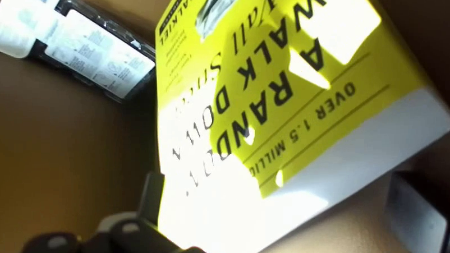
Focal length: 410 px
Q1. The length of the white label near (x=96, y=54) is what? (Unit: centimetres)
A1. Somewhere around 9.4 cm.

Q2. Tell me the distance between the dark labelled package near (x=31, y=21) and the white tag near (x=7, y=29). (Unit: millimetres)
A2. 26 mm

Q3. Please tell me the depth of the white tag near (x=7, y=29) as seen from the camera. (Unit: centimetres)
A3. It's about 38.7 cm away.

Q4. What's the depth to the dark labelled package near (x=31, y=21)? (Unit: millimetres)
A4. Looks like 383 mm.

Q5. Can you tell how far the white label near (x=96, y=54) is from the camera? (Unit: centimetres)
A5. Depth: 41.0 cm.

